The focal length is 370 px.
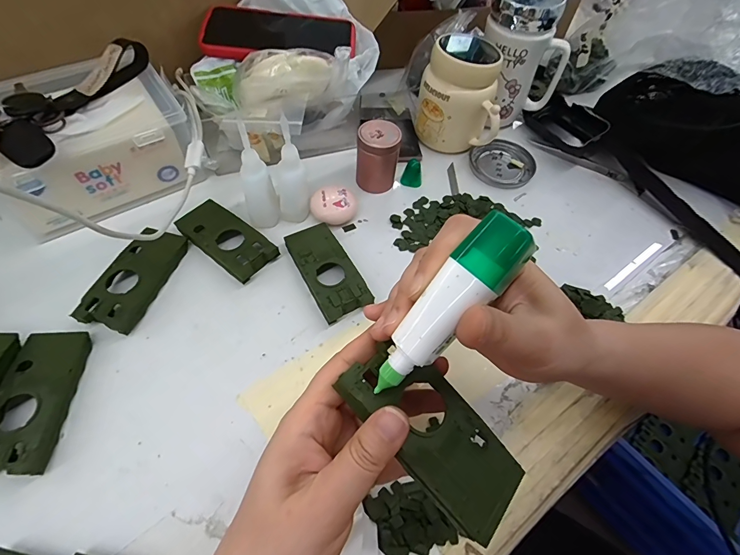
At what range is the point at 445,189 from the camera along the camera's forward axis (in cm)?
43.3

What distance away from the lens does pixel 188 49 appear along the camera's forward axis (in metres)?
0.426

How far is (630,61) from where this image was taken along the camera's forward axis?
0.471 meters

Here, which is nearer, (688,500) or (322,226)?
(322,226)

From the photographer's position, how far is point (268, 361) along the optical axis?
312mm

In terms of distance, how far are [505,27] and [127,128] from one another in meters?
0.397

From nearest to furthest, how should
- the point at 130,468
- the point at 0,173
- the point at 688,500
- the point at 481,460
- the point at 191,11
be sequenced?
the point at 481,460, the point at 130,468, the point at 0,173, the point at 191,11, the point at 688,500

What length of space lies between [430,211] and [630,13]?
1.349 feet

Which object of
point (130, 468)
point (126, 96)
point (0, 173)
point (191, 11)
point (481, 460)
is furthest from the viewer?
point (191, 11)

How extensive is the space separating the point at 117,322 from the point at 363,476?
25.8 centimetres

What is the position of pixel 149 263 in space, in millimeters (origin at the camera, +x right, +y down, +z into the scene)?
(-202, -13, 340)

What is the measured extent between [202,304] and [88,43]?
296 millimetres

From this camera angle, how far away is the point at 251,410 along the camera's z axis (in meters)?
0.291

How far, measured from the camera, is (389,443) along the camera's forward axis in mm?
169

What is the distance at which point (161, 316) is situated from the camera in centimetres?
32.8

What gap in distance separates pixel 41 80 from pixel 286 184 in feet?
0.854

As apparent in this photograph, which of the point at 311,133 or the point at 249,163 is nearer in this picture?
the point at 249,163

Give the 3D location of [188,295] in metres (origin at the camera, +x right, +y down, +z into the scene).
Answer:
(-0.167, 0.017, 0.341)

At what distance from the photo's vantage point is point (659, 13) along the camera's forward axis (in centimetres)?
46.7

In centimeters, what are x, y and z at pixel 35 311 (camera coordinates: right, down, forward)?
(-28.6, 2.9, 31.8)

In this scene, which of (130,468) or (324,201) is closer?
(130,468)

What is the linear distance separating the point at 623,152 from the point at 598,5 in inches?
10.84

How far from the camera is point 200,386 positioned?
0.980ft
